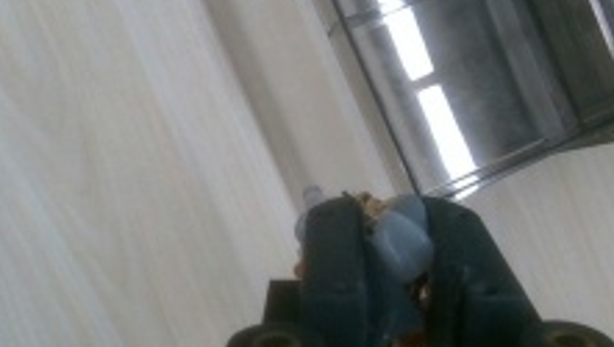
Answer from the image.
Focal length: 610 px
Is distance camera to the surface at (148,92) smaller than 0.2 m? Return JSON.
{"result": false}
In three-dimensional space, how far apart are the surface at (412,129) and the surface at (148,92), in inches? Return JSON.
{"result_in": 5.3}
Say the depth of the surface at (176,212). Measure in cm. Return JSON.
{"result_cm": 28.7}
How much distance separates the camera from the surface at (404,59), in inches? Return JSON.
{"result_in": 8.7}
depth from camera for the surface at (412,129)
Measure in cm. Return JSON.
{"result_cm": 21.7}
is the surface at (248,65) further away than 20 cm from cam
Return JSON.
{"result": true}
